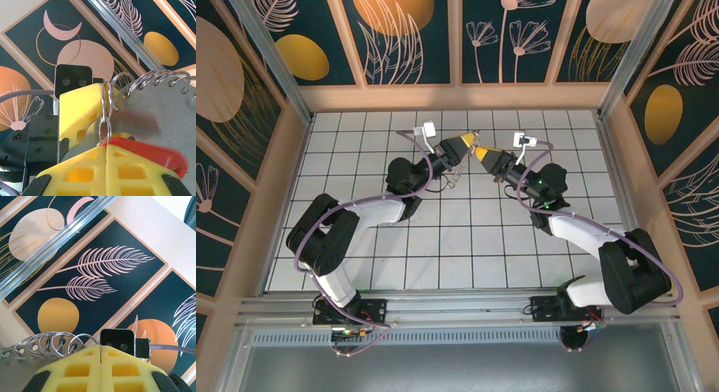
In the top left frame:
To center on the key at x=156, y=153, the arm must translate right.
